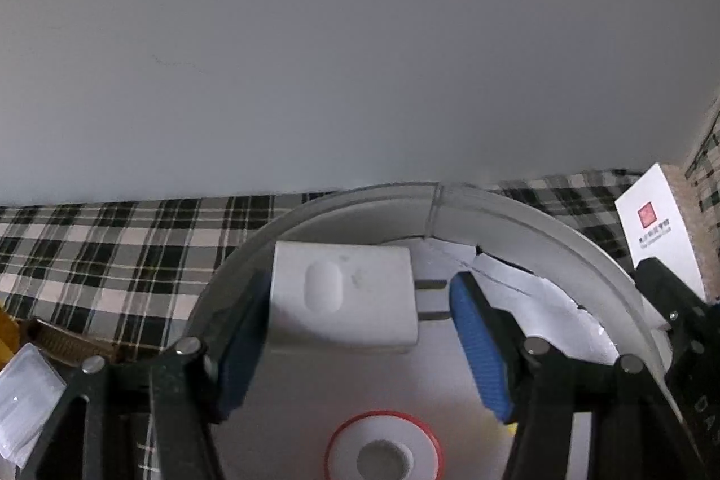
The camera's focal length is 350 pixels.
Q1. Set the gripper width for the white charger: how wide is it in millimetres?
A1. 46 mm.

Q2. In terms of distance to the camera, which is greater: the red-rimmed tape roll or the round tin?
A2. The round tin.

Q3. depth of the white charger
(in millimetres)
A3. 103 mm.

